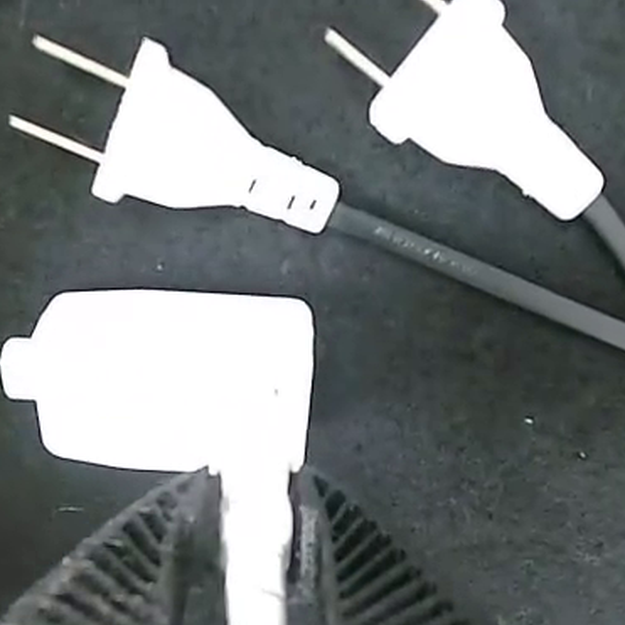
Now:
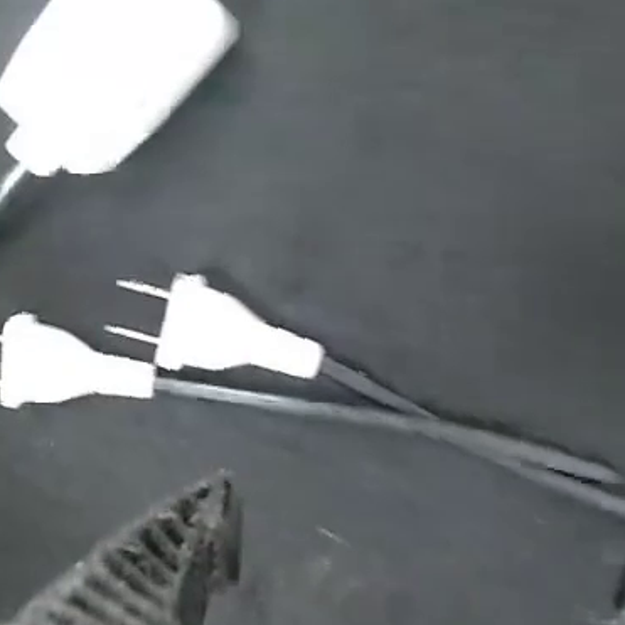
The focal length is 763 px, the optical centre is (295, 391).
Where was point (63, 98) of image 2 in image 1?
out of view
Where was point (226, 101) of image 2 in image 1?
out of view
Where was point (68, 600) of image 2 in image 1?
on the gripper
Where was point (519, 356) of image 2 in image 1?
out of view
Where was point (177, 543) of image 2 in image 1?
on the gripper
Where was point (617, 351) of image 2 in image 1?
out of view
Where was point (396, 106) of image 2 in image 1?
out of view
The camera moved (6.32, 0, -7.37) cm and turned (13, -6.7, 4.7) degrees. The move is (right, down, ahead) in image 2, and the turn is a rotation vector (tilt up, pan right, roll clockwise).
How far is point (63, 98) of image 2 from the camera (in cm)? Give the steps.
In image 1: out of view, so can't triangulate
Depth ≈ 17.6 cm
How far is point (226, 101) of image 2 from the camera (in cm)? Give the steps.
In image 1: out of view, so can't triangulate
Depth ≈ 19.2 cm
